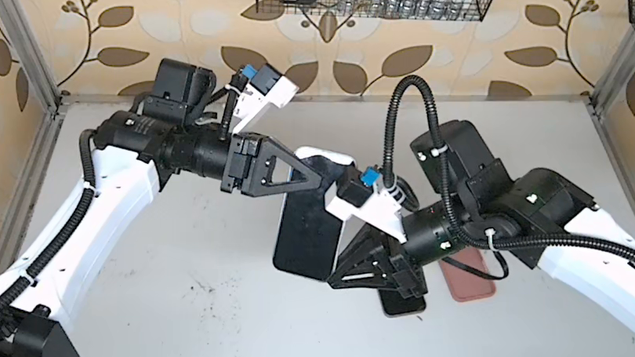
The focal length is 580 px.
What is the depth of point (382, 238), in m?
0.60
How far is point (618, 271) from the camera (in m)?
0.47
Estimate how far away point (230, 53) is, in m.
1.18
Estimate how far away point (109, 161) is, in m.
0.55
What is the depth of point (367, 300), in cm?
94.0
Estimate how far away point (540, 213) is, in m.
0.51
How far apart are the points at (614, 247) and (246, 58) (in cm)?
84.4
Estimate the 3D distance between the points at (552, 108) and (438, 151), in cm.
77.2
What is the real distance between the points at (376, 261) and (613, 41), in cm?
84.1
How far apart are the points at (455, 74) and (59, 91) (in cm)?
85.7
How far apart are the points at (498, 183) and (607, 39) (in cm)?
75.1
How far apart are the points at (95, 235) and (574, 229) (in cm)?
41.4
